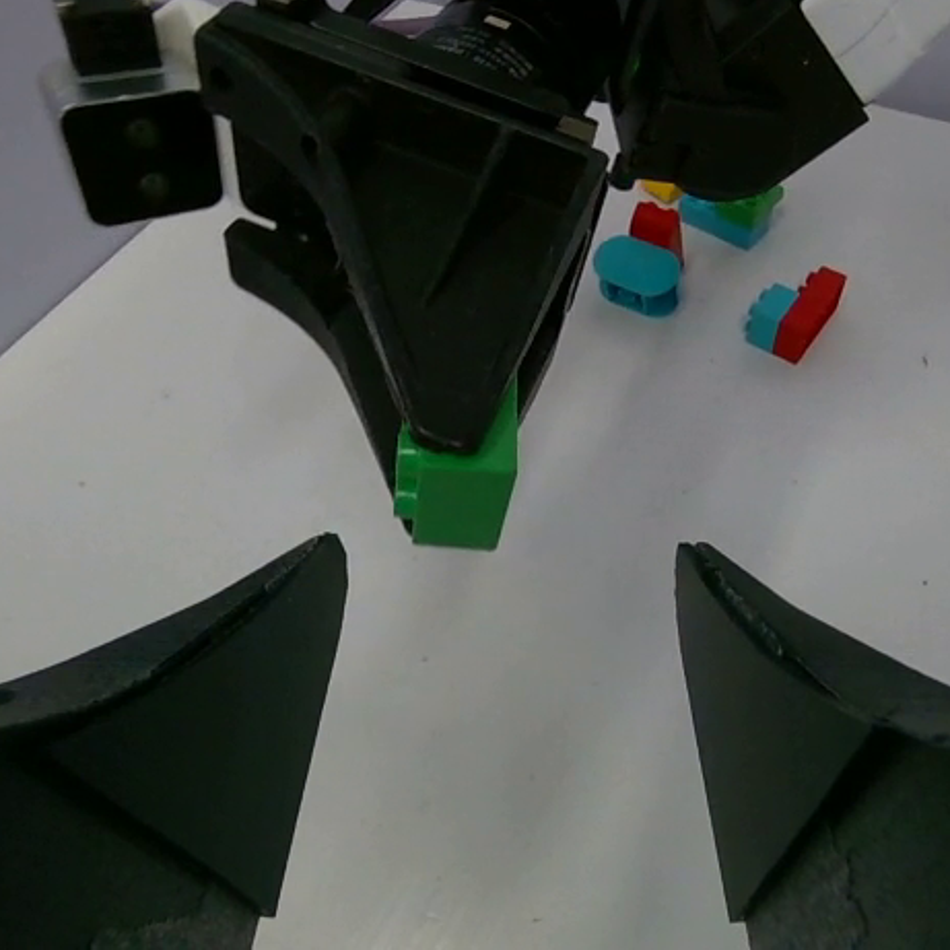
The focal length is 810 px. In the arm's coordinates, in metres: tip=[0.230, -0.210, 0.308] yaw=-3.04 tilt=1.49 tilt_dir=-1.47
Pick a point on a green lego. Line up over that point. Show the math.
Green lego: at (452, 497)
Spot straight below the gripper: (577, 846)
Error right in the image ≈ -0.013 m
Error up in the image ≈ 0.017 m
Image right, in the arm's axes = (cos(yaw), sin(yaw)) = (cos(-3.04), sin(-3.04)) = (-0.995, -0.101)
Image up, in the arm's axes = (-sin(yaw), cos(yaw)) = (0.101, -0.995)
Move = error right * image right + error up * image up = -0.013 * (-0.995, -0.101) + 0.017 * (0.101, -0.995) = (0.015, -0.016) m
Goal = tip + move = (0.230, -0.210) + (0.015, -0.016) = (0.245, -0.226) m
Length of the move = sqrt(0.015^2 + (-0.016)^2) = 0.022 m
Lined up to begin with (within 0.02 m)? 0.022 >= 0.02, so no
